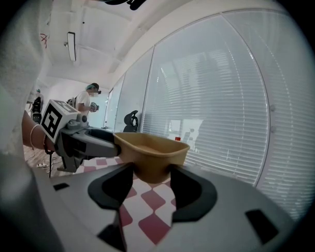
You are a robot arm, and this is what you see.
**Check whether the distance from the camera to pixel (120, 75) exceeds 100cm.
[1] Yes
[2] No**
[1] Yes

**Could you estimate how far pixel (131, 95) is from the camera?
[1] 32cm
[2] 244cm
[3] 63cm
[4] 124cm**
[4] 124cm

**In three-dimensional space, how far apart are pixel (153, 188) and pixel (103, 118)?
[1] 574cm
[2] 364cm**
[2] 364cm

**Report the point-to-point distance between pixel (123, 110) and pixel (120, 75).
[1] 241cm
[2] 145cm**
[2] 145cm

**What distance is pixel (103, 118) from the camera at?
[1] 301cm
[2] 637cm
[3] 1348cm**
[1] 301cm

